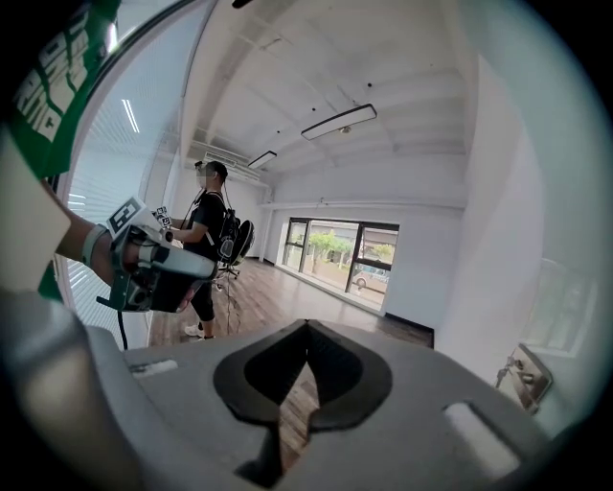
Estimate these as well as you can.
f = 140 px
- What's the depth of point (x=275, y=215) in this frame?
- 461.8 centimetres.
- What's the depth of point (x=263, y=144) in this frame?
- 289.5 centimetres.
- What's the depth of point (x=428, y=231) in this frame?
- 186.2 centimetres.
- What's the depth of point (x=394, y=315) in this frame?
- 212.8 centimetres.
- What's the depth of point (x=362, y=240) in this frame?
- 288.6 centimetres.
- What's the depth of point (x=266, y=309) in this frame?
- 196.6 centimetres.
